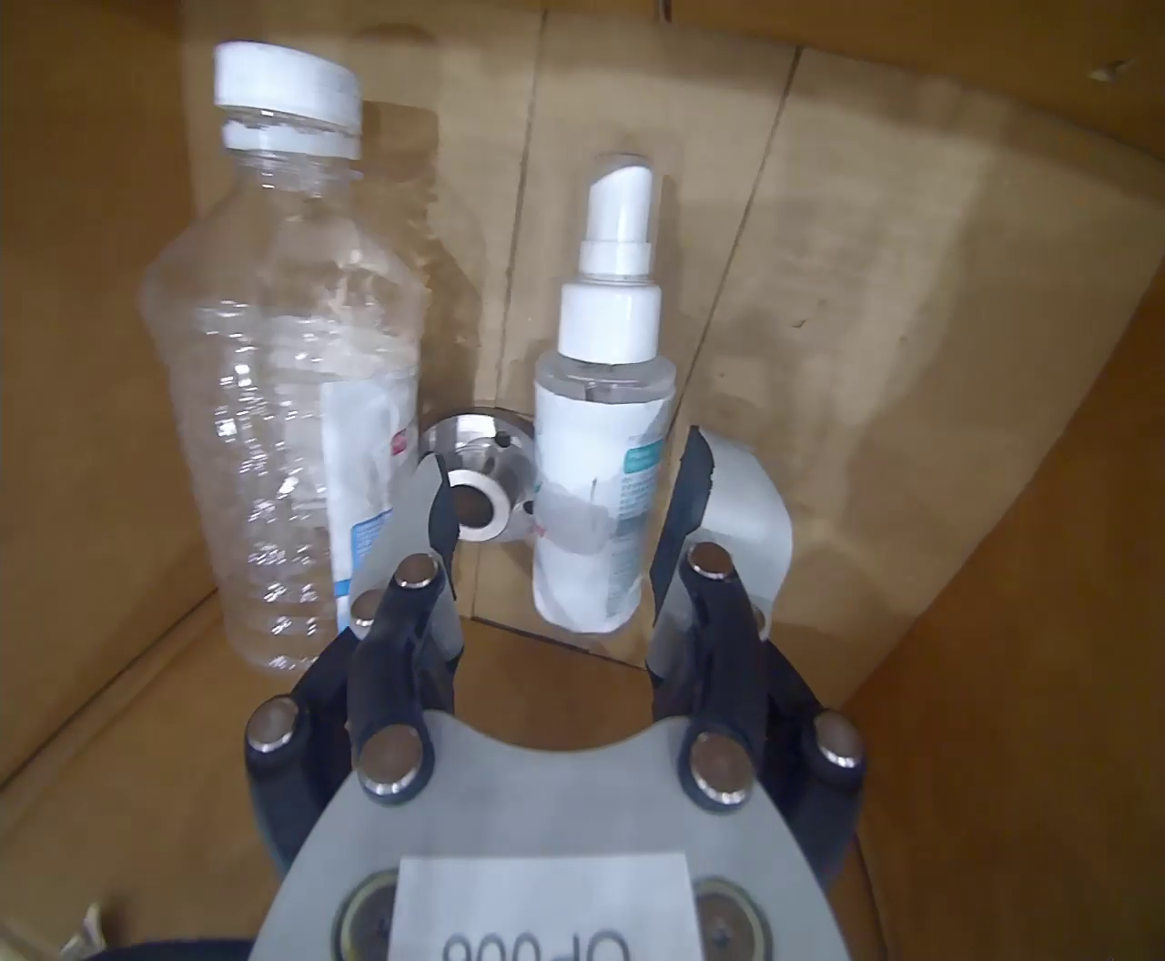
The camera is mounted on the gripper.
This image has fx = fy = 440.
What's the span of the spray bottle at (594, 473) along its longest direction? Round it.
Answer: 13 centimeters.
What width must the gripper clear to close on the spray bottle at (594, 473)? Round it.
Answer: 4 centimeters.
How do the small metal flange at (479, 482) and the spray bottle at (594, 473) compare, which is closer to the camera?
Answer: The spray bottle.
